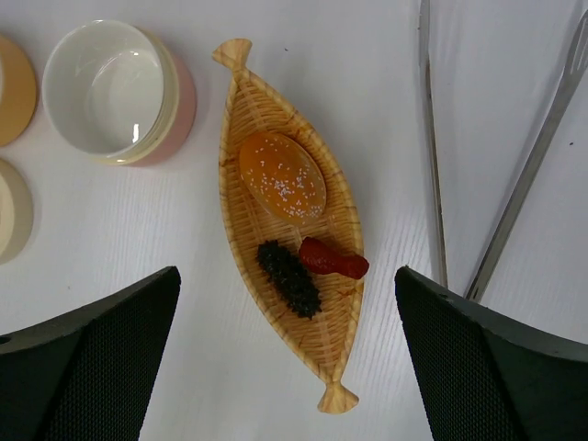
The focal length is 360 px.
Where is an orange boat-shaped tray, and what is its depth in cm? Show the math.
Position in the image: (322, 340)
Opposite edges: (230, 245), (353, 204)
Apparent size = √((353 − 230)² + (245 − 204)²) = 130 px
Physical size ≈ 10.6 cm
Distance from the camera = focal length × physical size ÷ apparent size = 360 × 10.6 ÷ 130 = 29.4 cm
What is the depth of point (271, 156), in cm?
26.7
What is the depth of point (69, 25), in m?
0.345
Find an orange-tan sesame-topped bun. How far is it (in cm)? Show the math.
Position in the image: (280, 174)
Opposite edges: (245, 140), (320, 214)
Apparent size = √((320 − 245)² + (214 − 140)²) = 105 px
Physical size ≈ 8.2 cm
Distance from the camera = focal length × physical size ÷ apparent size = 360 × 8.2 ÷ 105 = 28.1 cm
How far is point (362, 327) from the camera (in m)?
0.313
